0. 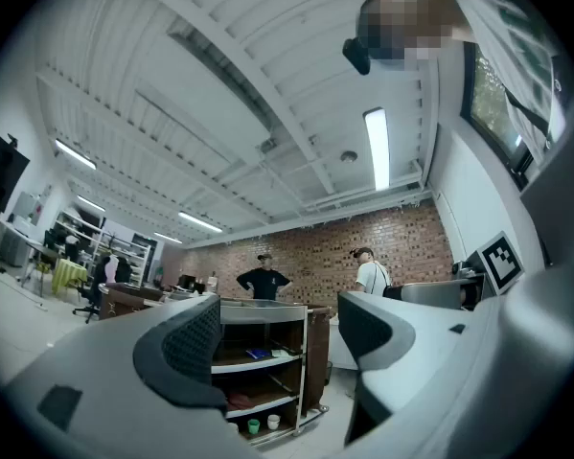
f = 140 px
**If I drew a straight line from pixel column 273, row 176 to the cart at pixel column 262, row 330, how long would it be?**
6.1 feet

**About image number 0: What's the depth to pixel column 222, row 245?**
15.4 feet

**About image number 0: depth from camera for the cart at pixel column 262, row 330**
3.5 feet

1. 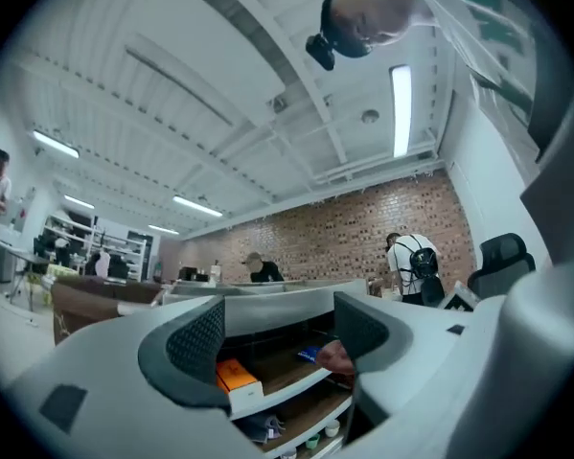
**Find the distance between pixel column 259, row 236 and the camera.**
11.4 feet

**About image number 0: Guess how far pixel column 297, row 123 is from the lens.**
4.8 feet

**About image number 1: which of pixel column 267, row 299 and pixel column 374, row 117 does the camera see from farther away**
Pixel column 374, row 117

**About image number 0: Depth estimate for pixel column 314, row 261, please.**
9.0 feet

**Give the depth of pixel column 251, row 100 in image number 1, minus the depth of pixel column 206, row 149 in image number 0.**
-2.6 feet

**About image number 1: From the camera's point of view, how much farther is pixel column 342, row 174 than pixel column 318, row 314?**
6.2 feet

